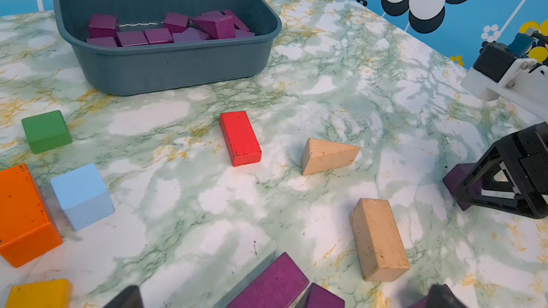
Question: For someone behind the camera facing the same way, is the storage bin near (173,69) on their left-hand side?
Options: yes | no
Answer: yes

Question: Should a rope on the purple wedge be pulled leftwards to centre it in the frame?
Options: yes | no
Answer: yes

